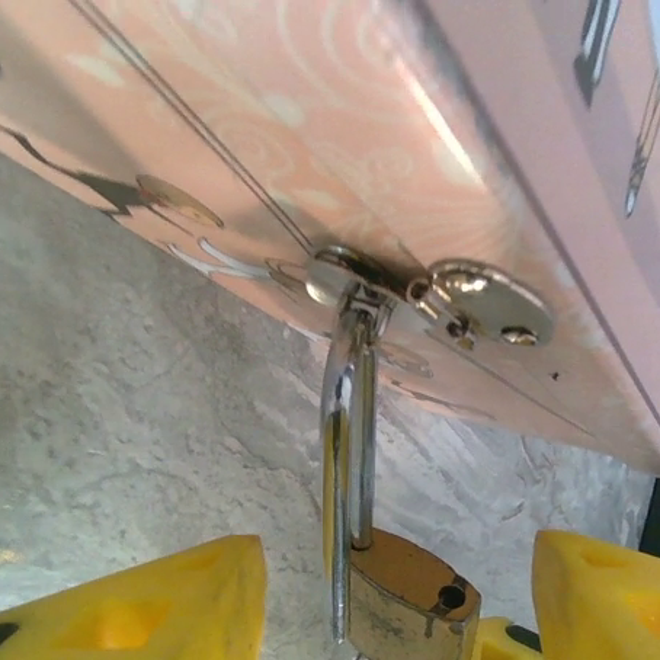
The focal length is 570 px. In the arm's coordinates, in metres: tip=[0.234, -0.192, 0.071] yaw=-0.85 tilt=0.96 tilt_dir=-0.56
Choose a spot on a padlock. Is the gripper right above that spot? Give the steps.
Padlock: at (403, 604)
Going straight down, the gripper lands at: (184, 475)
Error right in the picture ≈ 0.005 m
Error up in the picture ≈ -0.011 m
Picture right, in the arm's axes = (cos(yaw), sin(yaw)) = (cos(-0.85), sin(-0.85)) = (0.660, -0.751)
Picture up, in the arm's axes = (-sin(yaw), cos(yaw)) = (0.751, 0.660)
Move = error right · picture right + error up · picture up = 0.005 · (0.660, -0.751) + (-0.011) · (0.751, 0.660) = (-0.005, -0.011) m
Target = tip + move = (0.234, -0.192) + (-0.005, -0.011) = (0.229, -0.203) m
Distance to move = √((-0.005)² + (-0.011)²) = 0.012 m
Lined up (within 0.02 m)? 0.012 < 0.02, so yes
